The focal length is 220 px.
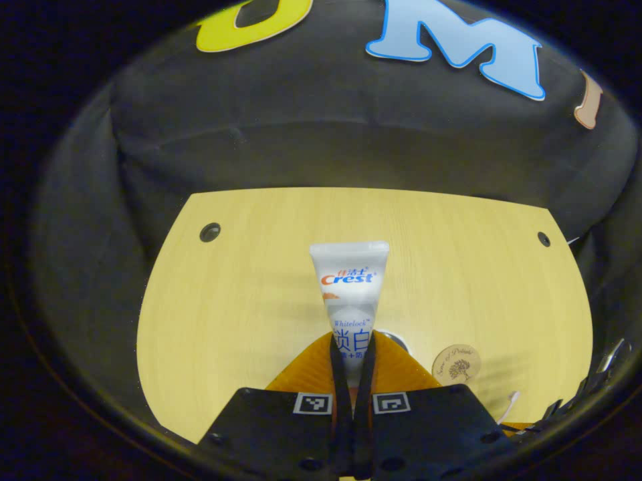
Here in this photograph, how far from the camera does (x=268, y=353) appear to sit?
29.0 cm

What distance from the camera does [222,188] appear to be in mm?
602

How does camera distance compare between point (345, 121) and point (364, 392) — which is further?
point (345, 121)

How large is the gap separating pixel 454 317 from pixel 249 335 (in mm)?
356

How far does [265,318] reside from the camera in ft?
1.079

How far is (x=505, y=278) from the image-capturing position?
322mm

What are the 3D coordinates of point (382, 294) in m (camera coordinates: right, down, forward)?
(0.105, 0.107, 0.342)

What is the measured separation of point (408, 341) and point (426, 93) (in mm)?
552

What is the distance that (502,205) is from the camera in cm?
45.6

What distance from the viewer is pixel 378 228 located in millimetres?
437

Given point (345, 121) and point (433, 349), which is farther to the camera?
point (345, 121)

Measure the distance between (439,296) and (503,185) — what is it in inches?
16.65

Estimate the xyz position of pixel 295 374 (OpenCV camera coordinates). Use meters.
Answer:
(-0.016, 0.079, 0.089)

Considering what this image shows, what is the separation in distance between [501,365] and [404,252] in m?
0.338

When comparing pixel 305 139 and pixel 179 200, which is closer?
pixel 305 139

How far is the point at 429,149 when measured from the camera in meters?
0.404

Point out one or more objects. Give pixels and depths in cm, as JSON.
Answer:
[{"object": "toothpaste", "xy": [350, 294], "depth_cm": 10.6}]

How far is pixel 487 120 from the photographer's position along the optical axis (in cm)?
29.7
